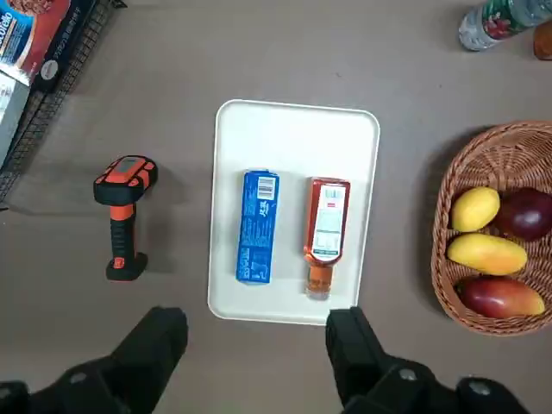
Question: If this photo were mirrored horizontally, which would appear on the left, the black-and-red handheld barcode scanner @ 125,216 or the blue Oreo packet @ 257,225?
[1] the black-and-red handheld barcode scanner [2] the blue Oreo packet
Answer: 2

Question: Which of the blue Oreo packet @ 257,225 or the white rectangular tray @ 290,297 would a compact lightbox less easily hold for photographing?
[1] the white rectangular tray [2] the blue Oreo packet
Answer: 1

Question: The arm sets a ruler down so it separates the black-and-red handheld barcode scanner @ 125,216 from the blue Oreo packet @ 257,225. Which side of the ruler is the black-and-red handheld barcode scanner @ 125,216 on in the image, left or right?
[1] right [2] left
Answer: 2

